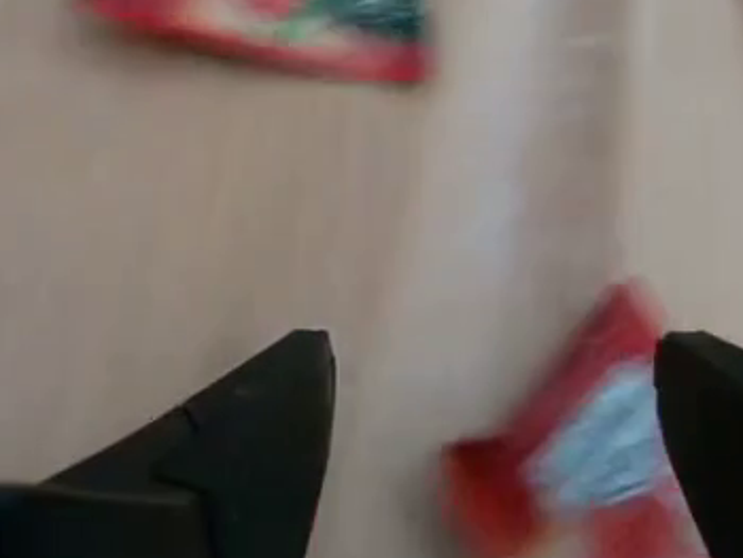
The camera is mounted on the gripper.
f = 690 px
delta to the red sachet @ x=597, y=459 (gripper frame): Right by 1.7 centimeters, then down by 1.9 centimeters, then back by 0.4 centimeters
